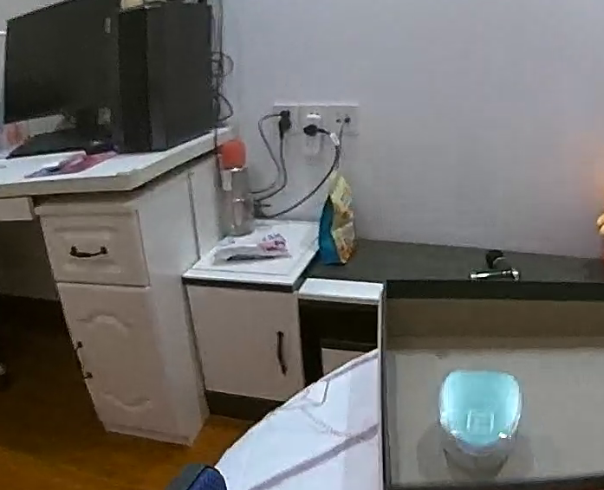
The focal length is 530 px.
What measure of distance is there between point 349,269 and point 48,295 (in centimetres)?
137.1

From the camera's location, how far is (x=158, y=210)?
119.8 cm

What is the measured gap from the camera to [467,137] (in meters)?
1.372

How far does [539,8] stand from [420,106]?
1.374ft

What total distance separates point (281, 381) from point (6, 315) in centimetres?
148.7

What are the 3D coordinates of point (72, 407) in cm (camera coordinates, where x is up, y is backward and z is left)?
(-47.3, -153.5, 75.5)

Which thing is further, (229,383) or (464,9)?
(229,383)

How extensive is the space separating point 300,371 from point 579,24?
1159mm

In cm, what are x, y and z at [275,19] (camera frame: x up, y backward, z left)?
(63.1, -141.7, 10.4)

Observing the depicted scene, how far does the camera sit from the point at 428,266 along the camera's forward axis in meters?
1.348

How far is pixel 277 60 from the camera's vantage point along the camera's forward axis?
145.6 centimetres

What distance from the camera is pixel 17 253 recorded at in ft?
6.595

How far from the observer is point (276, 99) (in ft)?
4.912

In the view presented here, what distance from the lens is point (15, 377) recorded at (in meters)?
1.690

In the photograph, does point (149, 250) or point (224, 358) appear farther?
point (224, 358)

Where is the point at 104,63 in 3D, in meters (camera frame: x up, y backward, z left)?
(0.530, -1.433, 0.601)

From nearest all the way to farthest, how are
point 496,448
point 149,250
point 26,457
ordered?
point 496,448, point 149,250, point 26,457

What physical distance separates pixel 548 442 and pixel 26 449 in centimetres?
150.8

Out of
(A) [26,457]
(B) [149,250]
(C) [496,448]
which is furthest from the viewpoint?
(A) [26,457]

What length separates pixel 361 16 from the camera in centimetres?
134.5

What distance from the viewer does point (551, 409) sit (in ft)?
1.118

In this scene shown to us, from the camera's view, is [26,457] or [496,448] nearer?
[496,448]

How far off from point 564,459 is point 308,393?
19.3 centimetres
